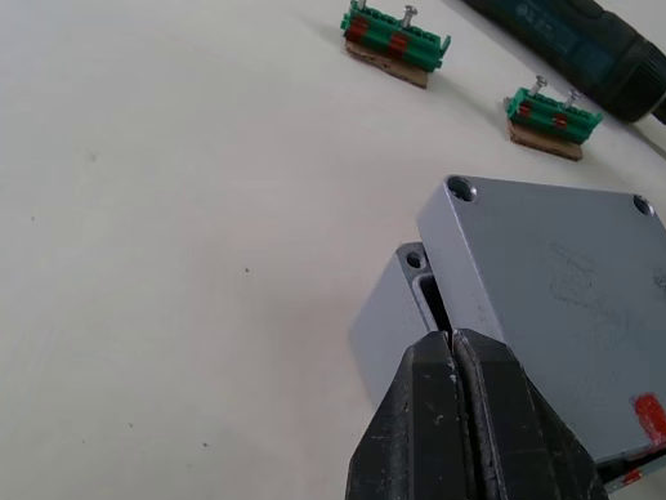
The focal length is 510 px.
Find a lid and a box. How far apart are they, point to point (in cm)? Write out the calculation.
Lid: at (582, 316), depth ≈ 11.3 cm
Box: at (392, 316), depth ≈ 12.4 cm
Gap across the image ≈ 4.3 cm
Depth gap = 12.4 − 11.3 = 1.1 cm
Straight-line distance = √(gap across the image² + depth gap²) = √(4.3² + 1.1²) = 4.4 cm
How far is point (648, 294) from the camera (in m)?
0.127
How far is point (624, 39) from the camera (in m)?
0.275
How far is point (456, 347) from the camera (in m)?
0.096
